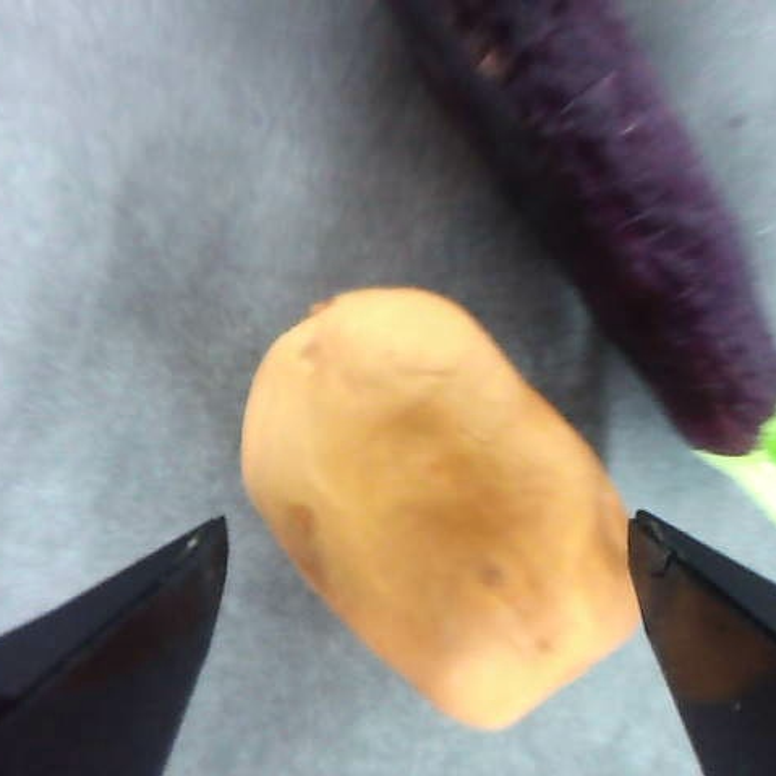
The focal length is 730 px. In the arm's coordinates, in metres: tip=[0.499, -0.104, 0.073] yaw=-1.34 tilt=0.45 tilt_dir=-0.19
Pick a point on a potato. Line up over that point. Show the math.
Potato: at (433, 503)
Where the gripper would land: (429, 538)
Offset right in the image ≈ 0.000 m
Offset up in the image ≈ 0.006 m
Image right, in the arm's axes = (cos(yaw), sin(yaw)) = (cos(-1.34), sin(-1.34)) = (0.229, -0.973)
Image up, in the arm's axes = (-sin(yaw), cos(yaw)) = (0.973, 0.229)
Move = offset right × image right + offset up × image up = 0.000 × (0.229, -0.973) + 0.006 × (0.973, 0.229) = (0.006, 0.001) m
Target = tip + move = (0.499, -0.104) + (0.006, 0.001) = (0.505, -0.103) m
Length of the move = √(0.006² + 0.001²) = 0.006 m
Lined up before moving (within 0.02 m)? 0.006 < 0.02, so yes
